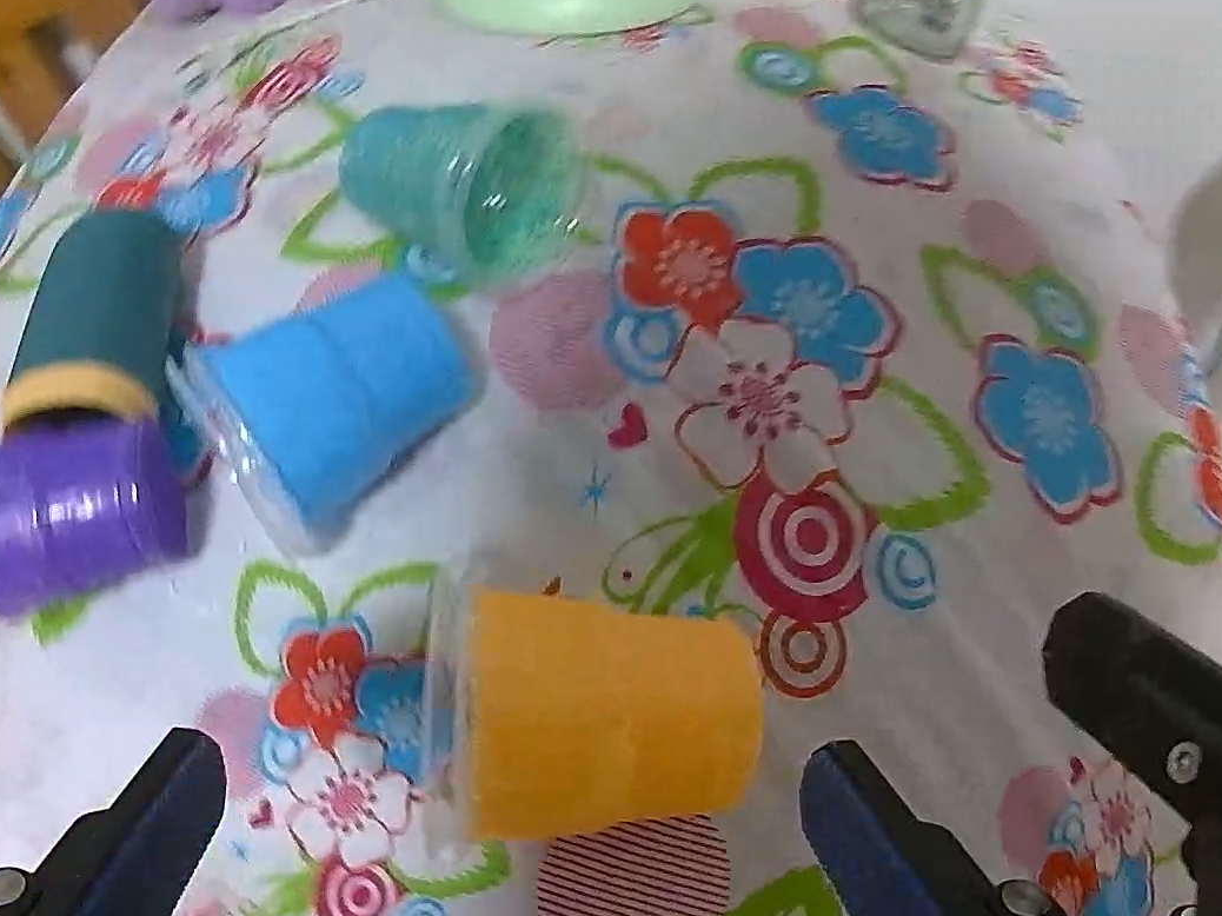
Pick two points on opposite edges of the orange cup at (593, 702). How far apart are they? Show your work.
True span ≈ 5.7 cm
Opposite edges: (590, 832), (596, 603)
Apparent span = sqrt((596 - 590)^2 + (832 - 603)^2) = 229 px
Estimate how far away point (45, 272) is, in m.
0.250
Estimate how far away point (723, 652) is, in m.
0.177
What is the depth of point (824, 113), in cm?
30.3
